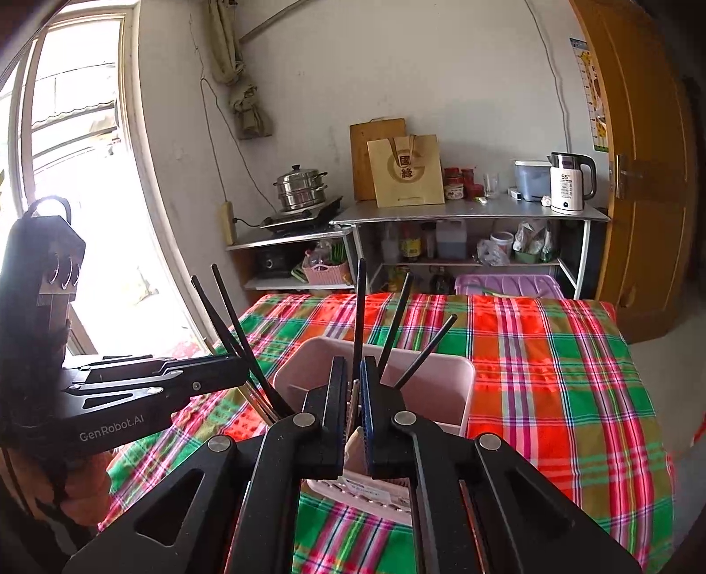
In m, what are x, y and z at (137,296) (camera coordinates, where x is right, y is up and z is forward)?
(-3.039, -0.096, 2.973)

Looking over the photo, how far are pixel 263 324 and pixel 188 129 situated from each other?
120.3 cm

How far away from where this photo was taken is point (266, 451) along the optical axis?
0.060 metres

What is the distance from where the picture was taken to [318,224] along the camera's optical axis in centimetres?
123.7

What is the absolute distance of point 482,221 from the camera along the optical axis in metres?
1.299

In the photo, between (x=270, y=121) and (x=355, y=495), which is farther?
(x=270, y=121)

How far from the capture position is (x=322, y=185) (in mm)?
1317

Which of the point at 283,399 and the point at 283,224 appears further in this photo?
the point at 283,224

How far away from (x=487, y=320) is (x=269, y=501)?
0.437 m

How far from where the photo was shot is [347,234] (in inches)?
44.07

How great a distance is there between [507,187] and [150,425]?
153.4cm

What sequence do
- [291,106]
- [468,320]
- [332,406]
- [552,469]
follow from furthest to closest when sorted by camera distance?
[291,106]
[468,320]
[552,469]
[332,406]

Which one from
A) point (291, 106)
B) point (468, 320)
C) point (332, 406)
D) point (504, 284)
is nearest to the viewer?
point (332, 406)

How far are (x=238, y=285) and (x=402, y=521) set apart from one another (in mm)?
1483

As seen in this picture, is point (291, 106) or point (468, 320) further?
point (291, 106)

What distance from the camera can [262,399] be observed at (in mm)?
189

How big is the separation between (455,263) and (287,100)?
135.2cm

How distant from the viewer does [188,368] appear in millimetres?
126

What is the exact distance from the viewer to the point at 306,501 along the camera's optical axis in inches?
8.30

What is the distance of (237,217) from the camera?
4.652 feet

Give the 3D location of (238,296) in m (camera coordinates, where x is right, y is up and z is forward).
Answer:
(-0.657, -0.054, 1.477)

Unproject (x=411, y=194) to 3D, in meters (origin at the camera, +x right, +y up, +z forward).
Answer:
(0.262, 0.416, 1.153)

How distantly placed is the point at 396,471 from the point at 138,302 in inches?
165.84
